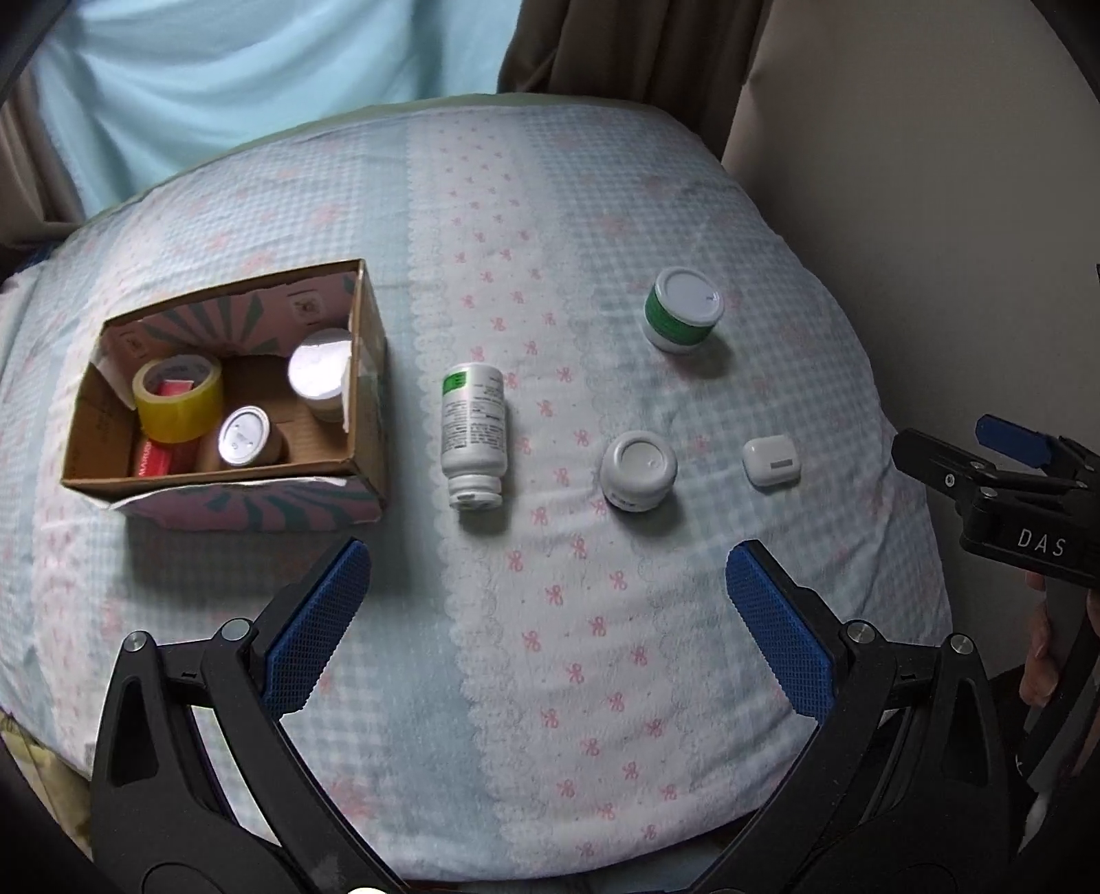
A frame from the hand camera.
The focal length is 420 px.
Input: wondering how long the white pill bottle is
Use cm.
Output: About 11.0 cm.
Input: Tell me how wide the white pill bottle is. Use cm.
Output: About 4.8 cm.
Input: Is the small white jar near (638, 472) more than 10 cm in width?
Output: No.
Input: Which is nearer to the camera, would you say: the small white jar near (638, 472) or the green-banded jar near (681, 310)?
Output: The small white jar.
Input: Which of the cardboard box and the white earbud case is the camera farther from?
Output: The white earbud case.
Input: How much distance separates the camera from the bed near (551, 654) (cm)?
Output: About 26.6 cm.
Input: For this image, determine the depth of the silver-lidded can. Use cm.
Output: About 27.5 cm.
